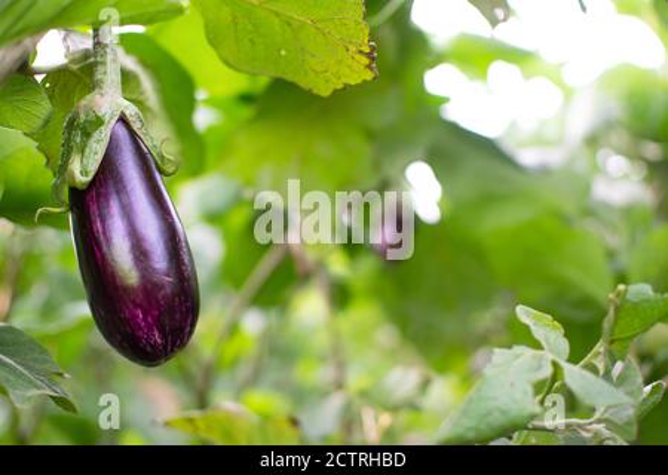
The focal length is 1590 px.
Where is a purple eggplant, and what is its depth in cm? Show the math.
Position in the image: (135, 256)
Endpoints: (115, 125), (156, 362)
Apparent span = √((156 − 115)² + (362 − 125)²) = 241 px
Real span ≈ 14.0 cm
Distance = focal length × real span ÷ apparent span = 1590 × 14.0 ÷ 241 = 92.4 cm
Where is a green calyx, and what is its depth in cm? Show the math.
Position in the image: (100, 122)
Endpoints: (66, 211), (116, 12)
Apparent span = √((116 − 66)² + (211 − 12)²) = 205 px
Real span ≈ 12.0 cm
Distance = focal length × real span ÷ apparent span = 1590 × 12.0 ÷ 205 = 93.1 cm
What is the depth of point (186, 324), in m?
0.93
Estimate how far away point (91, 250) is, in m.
0.92
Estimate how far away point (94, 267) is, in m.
0.92
